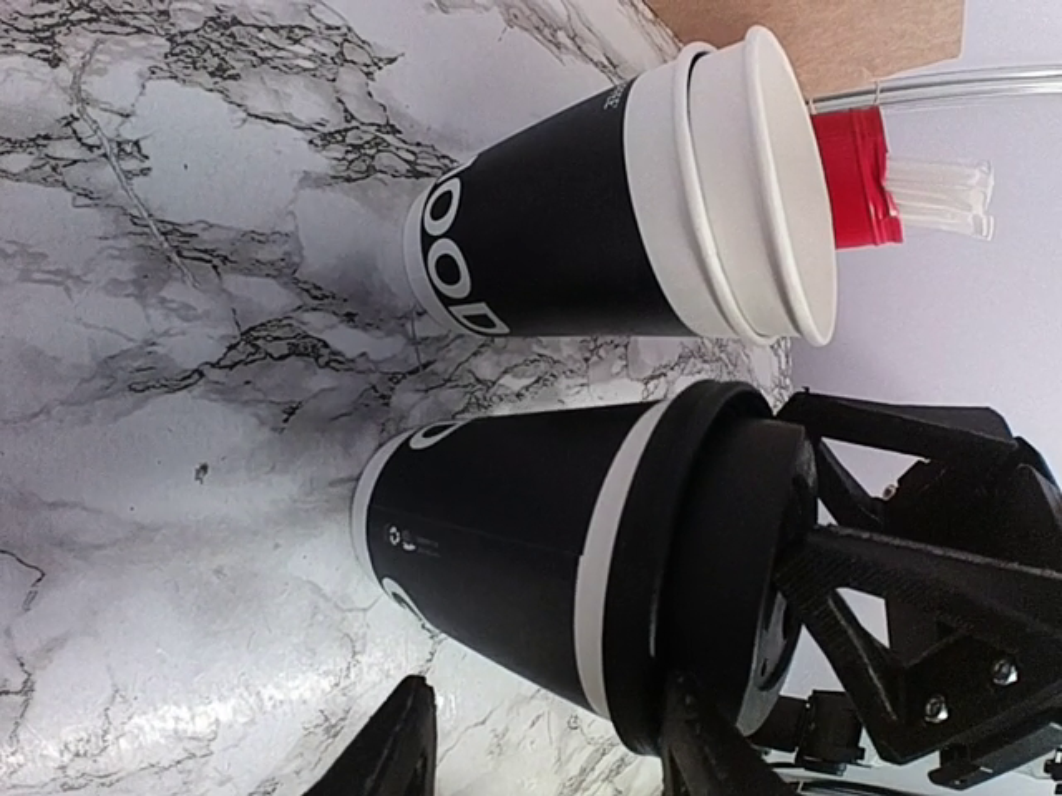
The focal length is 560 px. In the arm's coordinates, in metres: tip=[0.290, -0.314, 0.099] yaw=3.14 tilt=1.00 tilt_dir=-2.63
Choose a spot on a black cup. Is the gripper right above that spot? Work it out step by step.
Black cup: at (498, 566)
Where the gripper would land: (295, 594)
Gap right in the picture ≈ 0.009 m
Gap up in the picture ≈ 0.021 m
Picture right, in the arm's axes = (cos(yaw), sin(yaw)) = (cos(3.14), sin(3.14)) = (-1.000, 0.002)
Picture up, in the arm's axes = (-sin(yaw), cos(yaw)) = (-0.002, -1.000)
Move = gap right × picture right + gap up × picture up = 0.009 × (-1.000, 0.002) + 0.021 × (-0.002, -1.000) = (-0.009, -0.021) m
Goal = tip + move = (0.290, -0.314) + (-0.009, -0.021) = (0.281, -0.335) m
Distance to move = √((-0.009)² + (-0.021)²) = 0.023 m
Lined up (within 0.02 m)? 0.023 ≥ 0.02, so no
